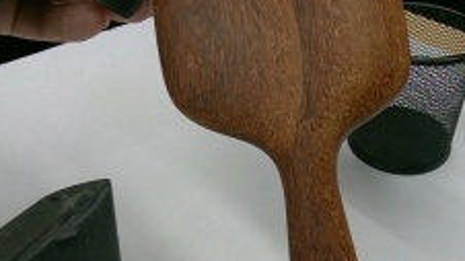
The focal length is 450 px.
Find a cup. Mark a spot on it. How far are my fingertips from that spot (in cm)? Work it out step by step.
Where the fingertips would meet: at (330, 200), depth: about 11.2 cm
Cup: at (400, 142), depth: about 32.2 cm
Forward = object depth - fingertip depth = 32.2 - 11.2 = 21.0 cm
Right of the fingertips: about 6.7 cm
Down from the fingertips: about -2.6 cm
Straight-line distance = sqrt(forward^2 + right^2 + down^2) = sqrt(21.0^2 + 6.7^2 + (-2.6)^2) = 22.2 cm
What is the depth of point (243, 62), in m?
0.138
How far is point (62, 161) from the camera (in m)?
0.346
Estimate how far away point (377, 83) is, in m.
0.141
